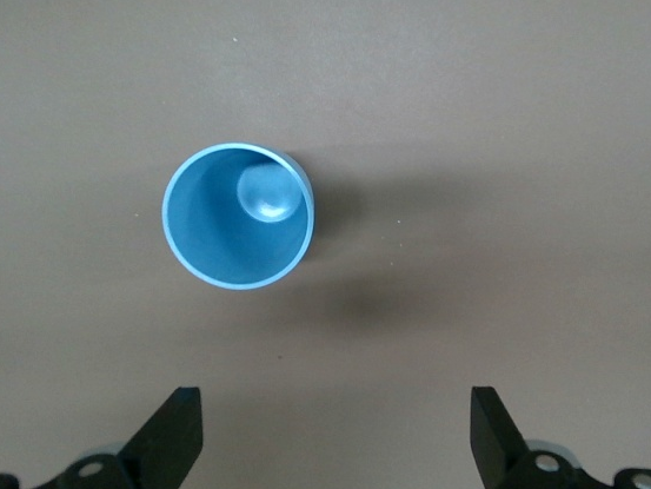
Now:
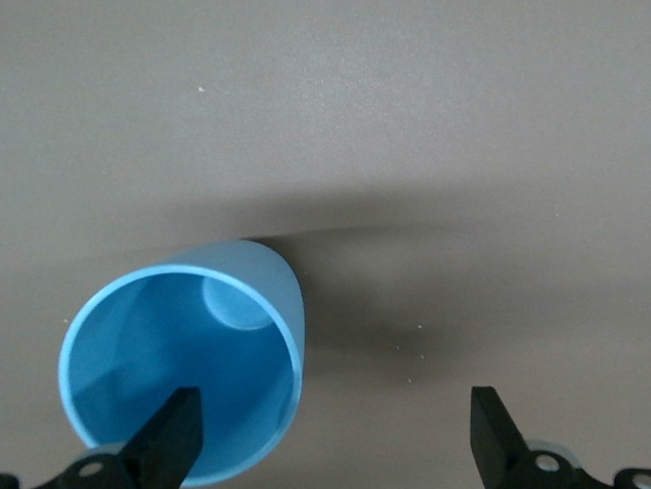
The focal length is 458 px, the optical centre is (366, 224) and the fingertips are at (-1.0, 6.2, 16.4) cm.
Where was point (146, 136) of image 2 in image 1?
[194, 74]
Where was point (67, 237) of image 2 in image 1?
[137, 151]
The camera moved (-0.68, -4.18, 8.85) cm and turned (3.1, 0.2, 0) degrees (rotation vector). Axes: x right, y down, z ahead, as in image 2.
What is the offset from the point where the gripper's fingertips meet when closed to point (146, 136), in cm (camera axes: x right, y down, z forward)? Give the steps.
Match in image 1: (194, 74)
Lens distortion: small
With the camera's turn undone = (194, 74) rotated by (-3.1, -0.2, 0) degrees = (195, 101)
Parallax in x = 195 - 146 = 49 px
Pixels from centre = 195 - 366 = -171 px
Depth = (focal length * move right - pixels from centre * move ahead) / parallax = (458 * (-0.68) - (-171) * 8.85) / 49 = (-311.44 - (-1513.35)) / 49 = 1201.91 / 49 = 24.5 cm
Right of the camera ~ -11.9 cm
Down from the camera ~ -4.8 cm
From the fingertips = (right, down, depth) - fingertips = (-11.9, -4.8, 24.5) - (-1.0, 6.2, 16.4) = (-10.9, -11.0, 8.1) cm
Between the fingers? no
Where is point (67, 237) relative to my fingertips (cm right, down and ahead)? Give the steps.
Match in image 1: (137, 151)
Lens distortion: small
With the camera's turn undone = (137, 151) rotated by (-3.1, -0.2, 0) degrees = (137, 176)
Parallax in x = 137 - 67 = 70 px
Pixels from centre = 137 - 366 = -229 px
Depth = (focal length * move right - pixels from centre * move ahead) / parallax = (458 * (-0.68) - (-229) * 8.85) / 70 = (-311.44 - (-2026.65)) / 70 = 1715.21 / 70 = 24.5 cm
Right of the camera = (x - centre x) * depth / focal length = (67 - 366) * 24.5 / 458 = -16.0 cm
Down from the camera = (y - centre y) * depth / focal length = (237 - 224) * 24.5 / 458 = 0.7 cm
From the fingertips = (right, down, depth) - fingertips = (-16.0, 0.7, 24.5) - (-1.0, 6.2, 16.4) = (-15.0, -5.5, 8.1) cm
Between the fingers? no
